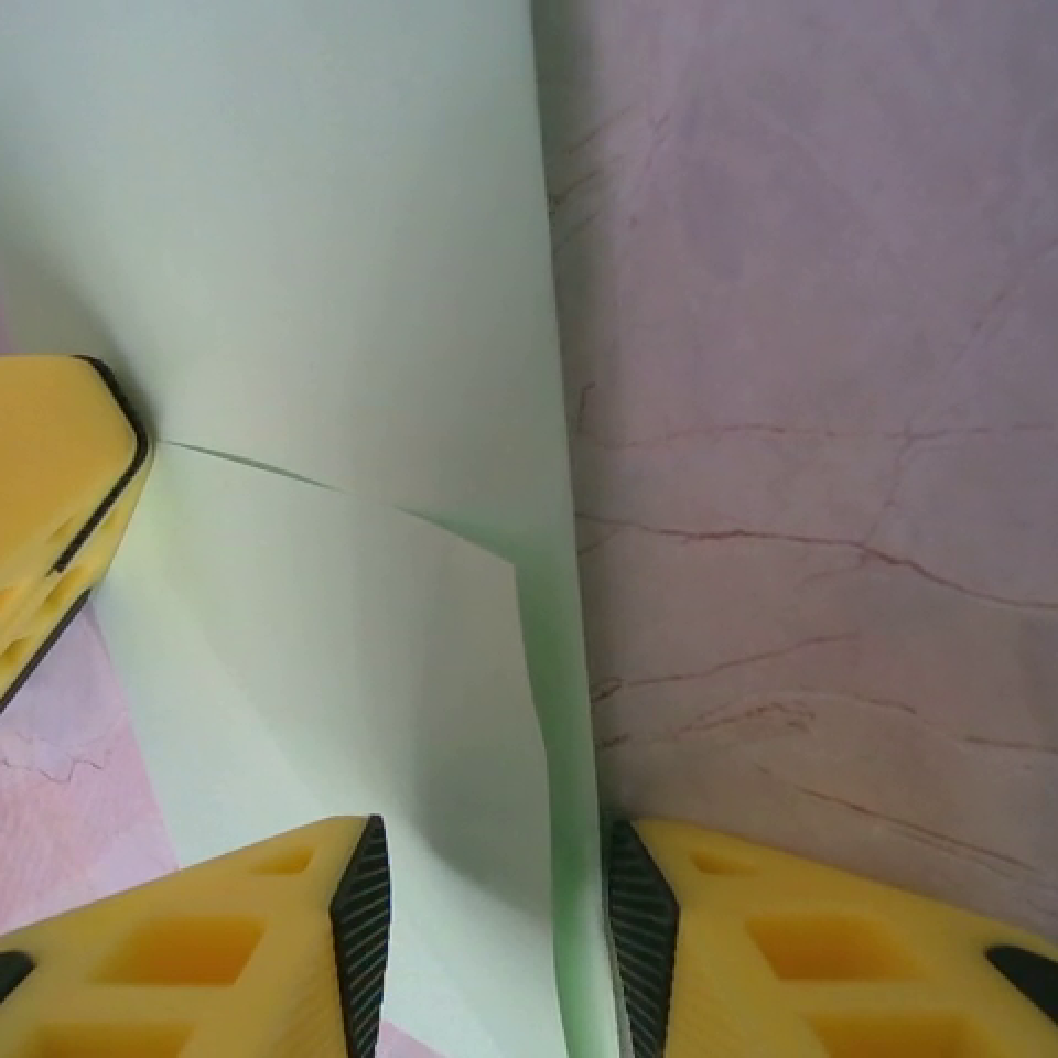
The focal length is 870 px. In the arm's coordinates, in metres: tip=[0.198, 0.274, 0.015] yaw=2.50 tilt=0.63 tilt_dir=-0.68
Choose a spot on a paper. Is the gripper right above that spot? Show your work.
Paper: at (300, 287)
Going straight down, the gripper lands at: (527, 830)
Offset right in the picture ≈ -0.027 m
Offset up in the picture ≈ 0.057 m
Picture right, in the arm's axes = (cos(yaw), sin(yaw)) = (cos(2.50), sin(2.50)) = (-0.801, 0.598)
Picture up, in the arm's axes = (-sin(yaw), cos(yaw)) = (-0.598, -0.801)
Move = offset right × picture right + offset up × picture up = -0.027 × (-0.801, 0.598) + 0.057 × (-0.598, -0.801) = (-0.012, -0.062) m
Goal = tip + move = (0.198, 0.274) + (-0.012, -0.062) = (0.186, 0.212) m
Length of the move = √((-0.012)² + (-0.062)²) = 0.063 m
Lined up (within 0.02 m)? 0.063 ≥ 0.02, so no
